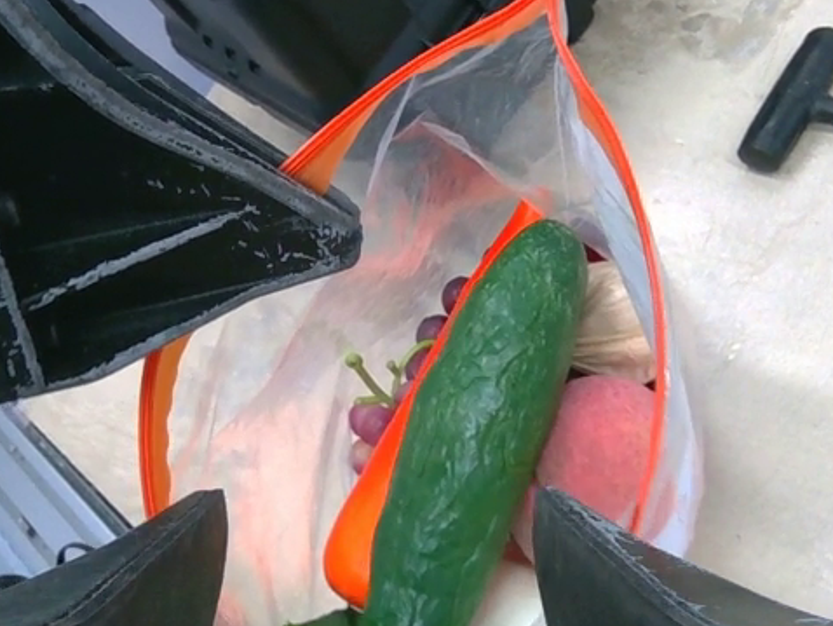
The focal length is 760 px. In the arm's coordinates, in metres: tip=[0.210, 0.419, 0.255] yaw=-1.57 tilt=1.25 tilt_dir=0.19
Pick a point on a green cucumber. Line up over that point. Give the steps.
Green cucumber: pixel (487, 398)
Spot straight below the gripper: (642, 608)
Offset right in the image ≈ -0.010 m
Offset up in the image ≈ 0.054 m
Image right, in the arm's axes = (cos(yaw), sin(yaw)) = (cos(-1.57), sin(-1.57)) = (0.001, -1.000)
Image up, in the arm's axes = (-sin(yaw), cos(yaw)) = (1.000, 0.001)
Move = offset right · image right + offset up · image up = -0.010 · (0.001, -1.000) + 0.054 · (1.000, 0.001) = (0.054, 0.010) m
Goal = tip + move = (0.210, 0.419) + (0.054, 0.010) = (0.264, 0.429) m
Distance to move = √(0.054² + 0.010²) = 0.055 m
Lined up to begin with (within 0.02 m)? 0.055 ≥ 0.02, so no
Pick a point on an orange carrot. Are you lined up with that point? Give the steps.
Orange carrot: pixel (352, 532)
Spot straight below the gripper: (642, 608)
Offset right in the image ≈ -0.068 m
Offset up in the image ≈ 0.018 m
Image right, in the arm's axes = (cos(yaw), sin(yaw)) = (cos(-1.57), sin(-1.57)) = (0.001, -1.000)
Image up, in the arm's axes = (-sin(yaw), cos(yaw)) = (1.000, 0.001)
Move = offset right · image right + offset up · image up = -0.068 · (0.001, -1.000) + 0.018 · (1.000, 0.001) = (0.018, 0.068) m
Goal = tip + move = (0.210, 0.419) + (0.018, 0.068) = (0.228, 0.487) m
Distance to move = √(0.018² + 0.068²) = 0.070 m
Lined up (within 0.02 m)? 0.070 ≥ 0.02, so no
